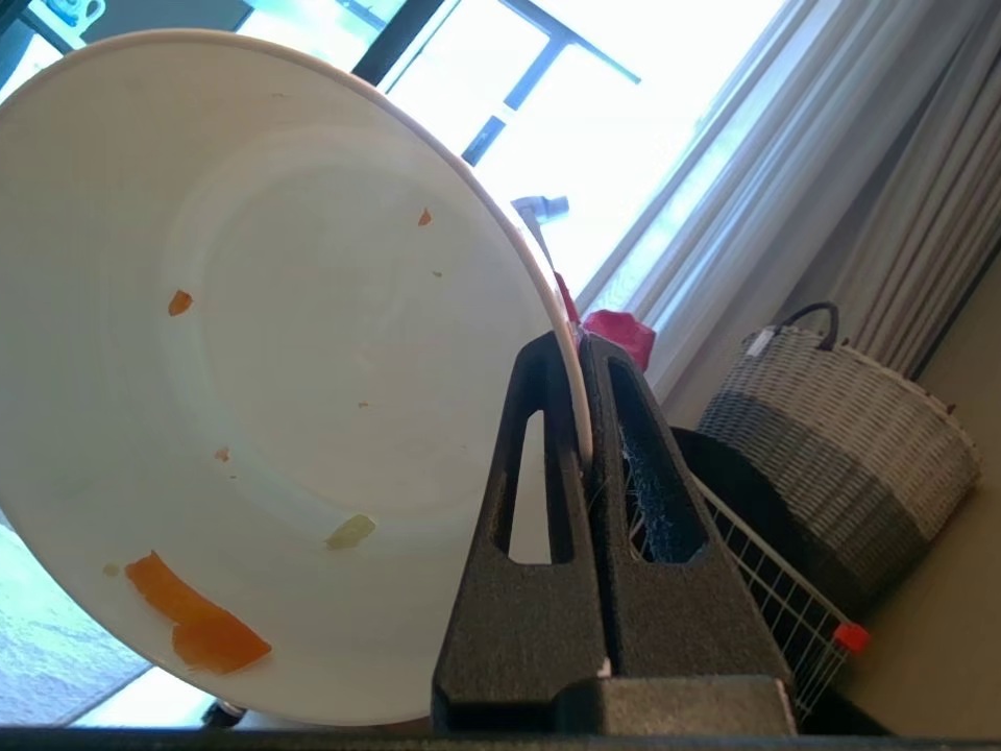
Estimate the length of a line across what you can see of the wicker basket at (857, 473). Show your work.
Physical span ≈ 37.1 cm
Edge pixels: (741, 357), (928, 544)
Span in the image = sqrt((928 - 741)^2 + (544 - 357)^2) = 264 px
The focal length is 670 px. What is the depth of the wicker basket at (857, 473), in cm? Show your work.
Distance from the camera = focal length * physical span / span in the image = 670 * 37.1 / 264 = 94.2 cm
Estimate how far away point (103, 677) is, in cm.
109.6
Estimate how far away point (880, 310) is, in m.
1.26
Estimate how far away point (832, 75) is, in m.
1.32
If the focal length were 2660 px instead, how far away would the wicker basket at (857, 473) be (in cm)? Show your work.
Distance from the camera = focal length * physical span / span in the image = 2660 * 37.1 / 264 = 373.8 cm
